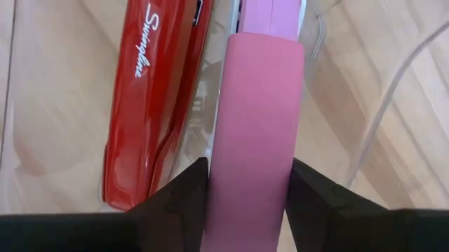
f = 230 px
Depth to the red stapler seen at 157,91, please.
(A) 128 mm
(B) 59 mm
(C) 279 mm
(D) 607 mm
(A)

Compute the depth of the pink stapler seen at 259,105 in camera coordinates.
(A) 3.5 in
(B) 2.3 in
(A)

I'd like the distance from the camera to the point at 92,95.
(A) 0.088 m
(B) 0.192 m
(B)

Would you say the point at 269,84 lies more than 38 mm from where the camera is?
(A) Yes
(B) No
(A)

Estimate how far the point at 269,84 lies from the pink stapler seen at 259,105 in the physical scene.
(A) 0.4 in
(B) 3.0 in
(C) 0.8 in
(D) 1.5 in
(A)

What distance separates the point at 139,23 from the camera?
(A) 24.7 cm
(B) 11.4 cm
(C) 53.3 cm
(B)

